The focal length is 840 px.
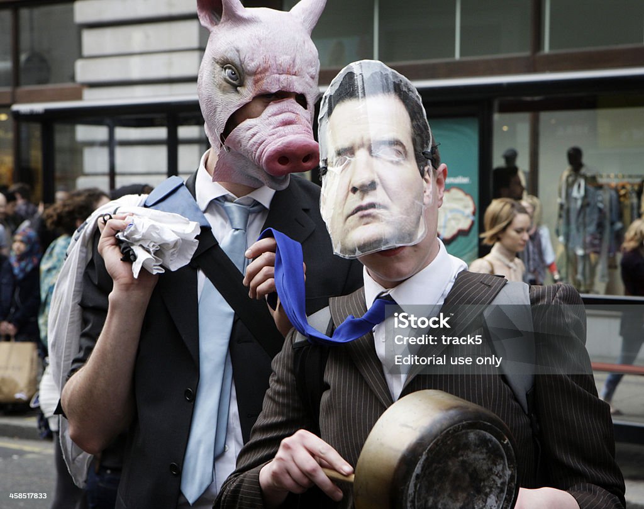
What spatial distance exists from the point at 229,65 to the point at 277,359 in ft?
2.68

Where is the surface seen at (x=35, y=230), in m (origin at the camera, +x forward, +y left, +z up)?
(8.84, 3.01, 0.25)

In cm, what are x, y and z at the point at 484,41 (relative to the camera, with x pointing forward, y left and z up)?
(959, -185, 243)

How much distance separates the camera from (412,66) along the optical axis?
32.4 feet

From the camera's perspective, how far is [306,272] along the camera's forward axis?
2234 millimetres

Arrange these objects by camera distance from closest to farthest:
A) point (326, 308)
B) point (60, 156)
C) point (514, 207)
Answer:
point (326, 308) < point (514, 207) < point (60, 156)

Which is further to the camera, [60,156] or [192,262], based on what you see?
[60,156]

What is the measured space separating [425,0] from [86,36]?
497 cm

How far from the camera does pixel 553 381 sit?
1.56m

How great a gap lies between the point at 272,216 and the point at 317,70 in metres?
0.42

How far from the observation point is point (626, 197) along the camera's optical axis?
7.97 m

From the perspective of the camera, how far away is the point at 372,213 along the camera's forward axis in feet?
5.19

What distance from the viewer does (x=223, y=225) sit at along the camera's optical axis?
2385 millimetres

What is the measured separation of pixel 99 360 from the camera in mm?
2182

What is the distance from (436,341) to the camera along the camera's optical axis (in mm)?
1619

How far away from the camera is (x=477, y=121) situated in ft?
24.2

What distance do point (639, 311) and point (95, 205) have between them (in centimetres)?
444

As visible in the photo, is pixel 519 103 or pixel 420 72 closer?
pixel 519 103

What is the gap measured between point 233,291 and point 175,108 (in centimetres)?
678

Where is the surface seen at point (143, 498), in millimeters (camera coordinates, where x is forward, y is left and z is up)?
(2158, 459, -626)

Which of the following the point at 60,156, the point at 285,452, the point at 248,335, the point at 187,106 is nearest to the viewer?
the point at 285,452

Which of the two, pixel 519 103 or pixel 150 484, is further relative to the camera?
pixel 519 103

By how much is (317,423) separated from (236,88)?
0.91 metres
